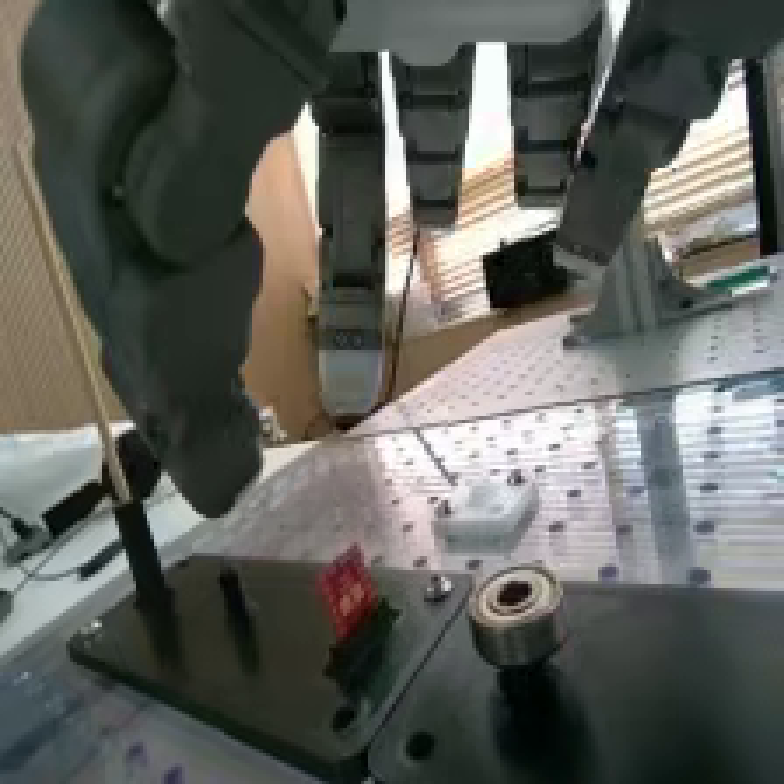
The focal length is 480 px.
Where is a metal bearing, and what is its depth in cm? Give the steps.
Position in the image: (516, 614)
Edge pixels: (470, 617), (558, 617)
Apparent span = 558 − 470 = 88 px
Actual span ≈ 2.0 cm
Distance = focal length × actual span ÷ apparent span = 480 × 2.0 ÷ 88 = 10.9 cm
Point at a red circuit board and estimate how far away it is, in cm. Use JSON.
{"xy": [348, 593], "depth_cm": 15.2}
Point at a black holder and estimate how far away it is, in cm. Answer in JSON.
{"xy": [362, 649], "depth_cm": 14.7}
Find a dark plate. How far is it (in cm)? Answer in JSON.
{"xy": [208, 687], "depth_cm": 15.9}
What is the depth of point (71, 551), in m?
0.719
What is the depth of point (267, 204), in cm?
336.6
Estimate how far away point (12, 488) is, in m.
0.814
